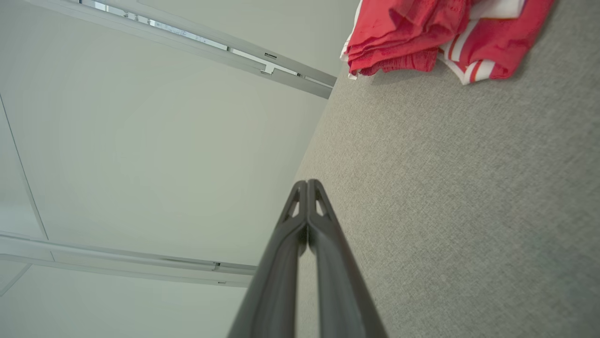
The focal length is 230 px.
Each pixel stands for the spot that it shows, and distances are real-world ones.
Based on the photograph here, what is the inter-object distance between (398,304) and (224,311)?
1180 millimetres

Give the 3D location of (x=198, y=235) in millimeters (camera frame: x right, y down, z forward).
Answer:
(-473, 319, 1090)

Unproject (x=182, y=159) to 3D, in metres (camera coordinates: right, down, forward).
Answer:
(-0.438, -0.032, 0.867)

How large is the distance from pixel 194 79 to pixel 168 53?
0.096m

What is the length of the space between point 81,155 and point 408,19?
3.584 ft

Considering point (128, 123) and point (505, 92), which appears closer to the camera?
point (505, 92)

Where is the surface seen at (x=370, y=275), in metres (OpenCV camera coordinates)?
(0.069, 0.103, 0.222)

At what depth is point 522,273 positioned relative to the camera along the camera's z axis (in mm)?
120

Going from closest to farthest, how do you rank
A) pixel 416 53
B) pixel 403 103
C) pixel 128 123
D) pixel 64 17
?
pixel 416 53 → pixel 403 103 → pixel 64 17 → pixel 128 123

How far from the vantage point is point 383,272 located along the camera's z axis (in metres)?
0.207

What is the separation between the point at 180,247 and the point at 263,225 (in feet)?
1.413

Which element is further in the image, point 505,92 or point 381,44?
point 381,44

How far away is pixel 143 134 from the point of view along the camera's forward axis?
2.628ft

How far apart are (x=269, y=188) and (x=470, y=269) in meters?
0.859

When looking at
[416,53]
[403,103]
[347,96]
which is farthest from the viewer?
[347,96]

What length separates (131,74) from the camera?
2.268 feet

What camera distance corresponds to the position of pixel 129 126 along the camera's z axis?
2.558ft

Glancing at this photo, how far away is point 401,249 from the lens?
0.194m

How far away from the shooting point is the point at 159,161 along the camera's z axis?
86.3 cm

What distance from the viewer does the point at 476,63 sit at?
0.504 ft

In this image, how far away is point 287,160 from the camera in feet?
2.958

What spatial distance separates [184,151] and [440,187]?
2.825ft

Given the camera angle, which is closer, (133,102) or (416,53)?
(416,53)
